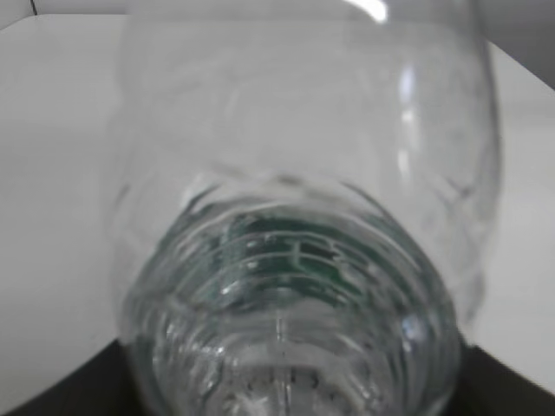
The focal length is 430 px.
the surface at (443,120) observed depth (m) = 0.34
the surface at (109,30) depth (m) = 0.51
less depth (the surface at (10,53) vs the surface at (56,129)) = surface at (56,129)
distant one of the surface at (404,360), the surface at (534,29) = surface at (534,29)
